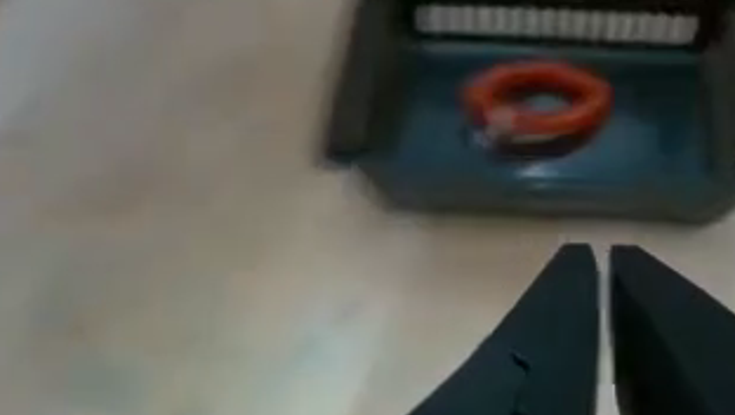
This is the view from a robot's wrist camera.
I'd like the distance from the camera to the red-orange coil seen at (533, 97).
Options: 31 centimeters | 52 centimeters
31 centimeters
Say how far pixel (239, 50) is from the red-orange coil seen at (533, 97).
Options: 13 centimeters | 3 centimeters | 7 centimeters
13 centimeters
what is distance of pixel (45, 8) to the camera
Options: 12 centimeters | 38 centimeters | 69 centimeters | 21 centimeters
38 centimeters
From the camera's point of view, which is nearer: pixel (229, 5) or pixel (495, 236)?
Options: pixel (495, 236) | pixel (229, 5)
pixel (495, 236)
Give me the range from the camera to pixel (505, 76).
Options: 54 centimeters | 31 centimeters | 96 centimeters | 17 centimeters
31 centimeters
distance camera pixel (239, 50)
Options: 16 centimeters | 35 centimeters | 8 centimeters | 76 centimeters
35 centimeters
